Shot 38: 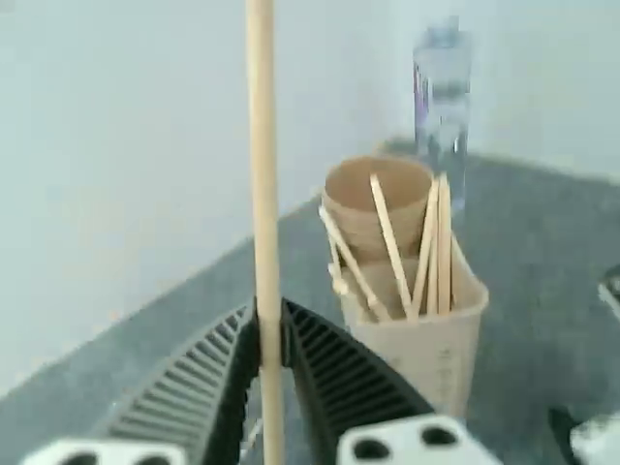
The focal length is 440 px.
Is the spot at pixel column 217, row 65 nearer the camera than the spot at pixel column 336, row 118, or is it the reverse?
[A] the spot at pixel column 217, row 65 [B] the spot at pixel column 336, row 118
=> A
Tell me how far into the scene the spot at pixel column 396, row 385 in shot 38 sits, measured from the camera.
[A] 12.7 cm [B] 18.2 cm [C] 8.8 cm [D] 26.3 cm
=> C
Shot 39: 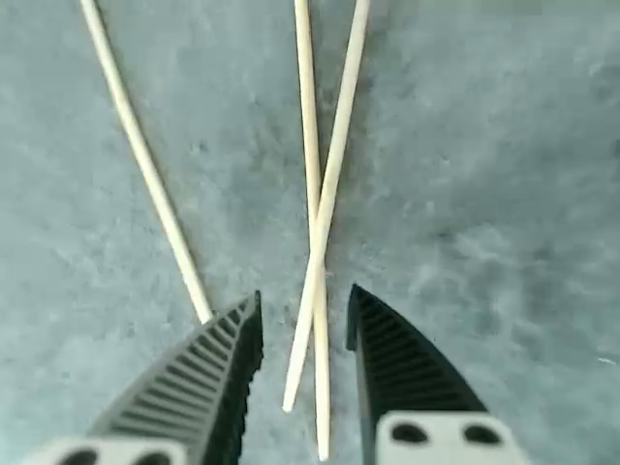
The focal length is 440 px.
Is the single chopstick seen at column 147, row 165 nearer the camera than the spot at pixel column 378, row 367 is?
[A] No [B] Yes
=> A
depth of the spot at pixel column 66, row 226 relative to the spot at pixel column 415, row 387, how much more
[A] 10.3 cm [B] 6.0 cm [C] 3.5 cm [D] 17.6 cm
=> A
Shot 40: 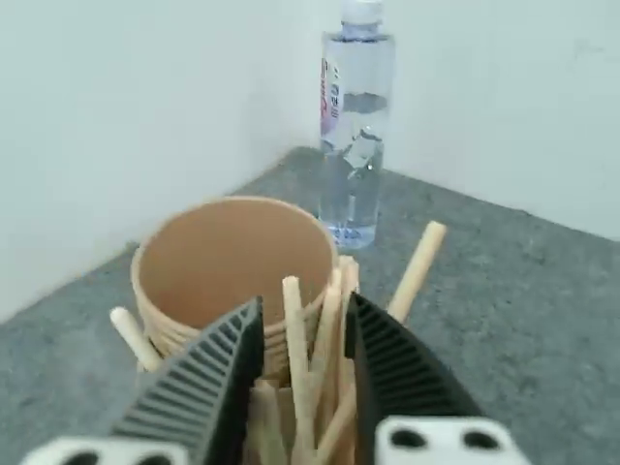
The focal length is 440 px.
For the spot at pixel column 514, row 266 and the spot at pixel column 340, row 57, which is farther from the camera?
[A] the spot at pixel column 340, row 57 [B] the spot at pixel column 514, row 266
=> B
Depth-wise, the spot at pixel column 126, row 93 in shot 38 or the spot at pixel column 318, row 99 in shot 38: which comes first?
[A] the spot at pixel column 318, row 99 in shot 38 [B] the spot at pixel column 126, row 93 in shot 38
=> B
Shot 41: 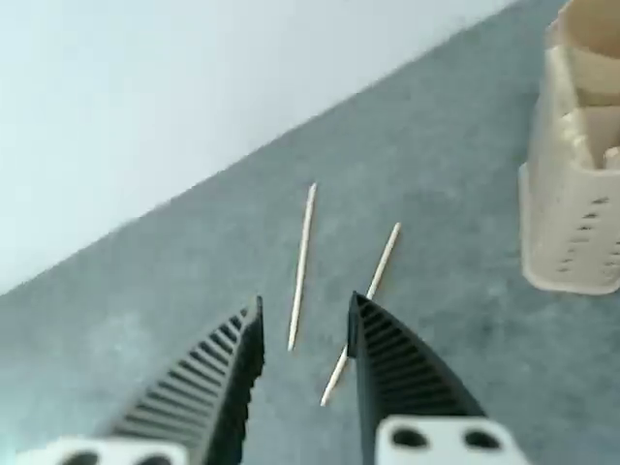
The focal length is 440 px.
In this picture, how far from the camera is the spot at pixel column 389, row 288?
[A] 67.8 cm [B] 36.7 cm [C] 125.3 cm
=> B
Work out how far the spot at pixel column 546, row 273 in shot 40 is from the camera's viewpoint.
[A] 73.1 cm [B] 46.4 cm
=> B
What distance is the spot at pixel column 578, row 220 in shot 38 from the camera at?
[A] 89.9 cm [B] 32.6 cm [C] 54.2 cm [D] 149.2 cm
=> C
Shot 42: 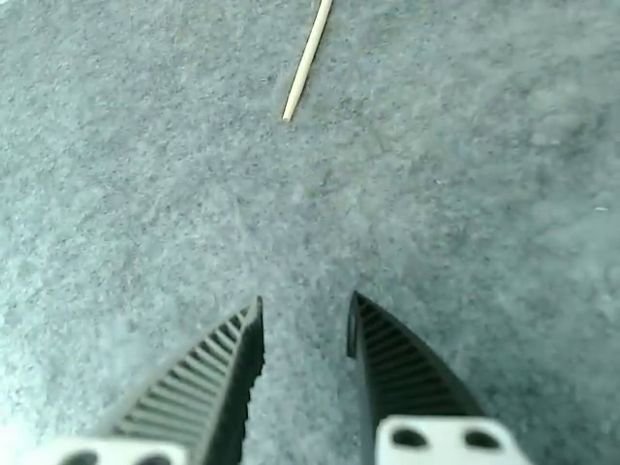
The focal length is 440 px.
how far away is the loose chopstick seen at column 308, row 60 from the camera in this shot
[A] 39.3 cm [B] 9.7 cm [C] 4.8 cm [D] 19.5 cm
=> D
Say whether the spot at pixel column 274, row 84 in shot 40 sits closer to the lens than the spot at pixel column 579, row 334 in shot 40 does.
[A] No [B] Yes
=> A
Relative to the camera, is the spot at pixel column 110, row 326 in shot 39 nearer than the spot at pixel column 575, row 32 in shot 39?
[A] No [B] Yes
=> A
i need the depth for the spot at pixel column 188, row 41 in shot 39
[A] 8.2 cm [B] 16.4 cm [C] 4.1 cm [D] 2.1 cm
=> B
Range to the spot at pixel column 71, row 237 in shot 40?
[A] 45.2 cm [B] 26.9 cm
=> A
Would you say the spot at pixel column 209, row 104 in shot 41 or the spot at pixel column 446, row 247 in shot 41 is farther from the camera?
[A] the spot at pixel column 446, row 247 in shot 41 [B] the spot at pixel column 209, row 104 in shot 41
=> B
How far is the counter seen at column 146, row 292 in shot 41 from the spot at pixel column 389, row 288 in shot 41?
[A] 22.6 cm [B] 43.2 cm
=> A
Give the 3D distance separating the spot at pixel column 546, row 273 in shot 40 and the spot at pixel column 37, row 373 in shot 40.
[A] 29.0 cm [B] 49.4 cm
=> B
